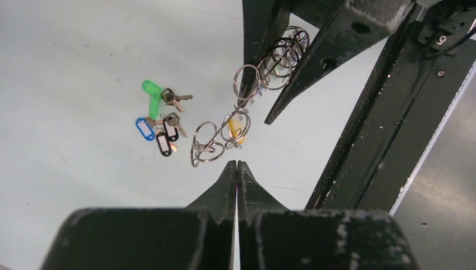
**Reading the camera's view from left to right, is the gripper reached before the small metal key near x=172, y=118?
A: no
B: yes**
A

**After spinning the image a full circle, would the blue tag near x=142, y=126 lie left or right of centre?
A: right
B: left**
B

